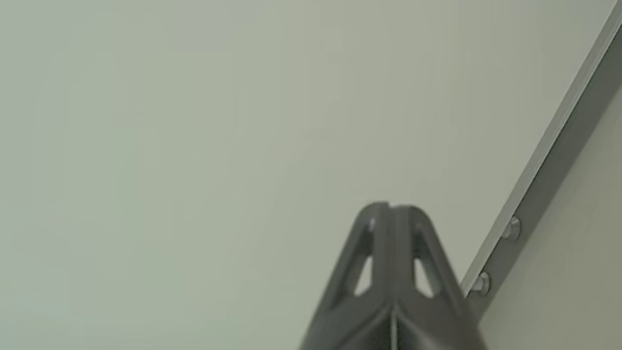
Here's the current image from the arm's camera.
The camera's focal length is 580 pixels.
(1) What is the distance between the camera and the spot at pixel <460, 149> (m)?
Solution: Somewhere near 0.716 m.
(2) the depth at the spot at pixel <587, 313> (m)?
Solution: Around 0.673 m.
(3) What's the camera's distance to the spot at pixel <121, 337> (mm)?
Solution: Maybe 822 mm.
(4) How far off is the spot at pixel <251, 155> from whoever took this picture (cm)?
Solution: The camera is 70.0 cm from the spot at pixel <251, 155>.
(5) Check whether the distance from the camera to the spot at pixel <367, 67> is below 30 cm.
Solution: Nope
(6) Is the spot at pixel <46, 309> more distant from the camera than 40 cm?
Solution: Yep
